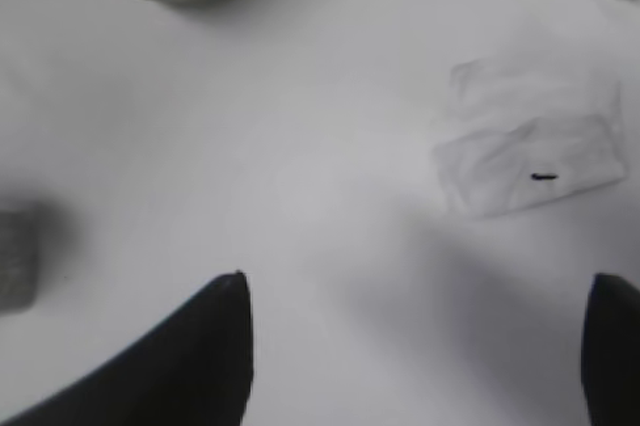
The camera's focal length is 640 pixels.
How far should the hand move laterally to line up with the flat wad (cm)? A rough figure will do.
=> I'd say 4cm right.
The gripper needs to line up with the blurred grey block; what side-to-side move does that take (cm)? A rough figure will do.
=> Looks like 14cm left.
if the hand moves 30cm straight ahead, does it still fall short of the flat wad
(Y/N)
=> N.
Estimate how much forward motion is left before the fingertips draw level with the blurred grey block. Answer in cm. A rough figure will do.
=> 10cm forward.
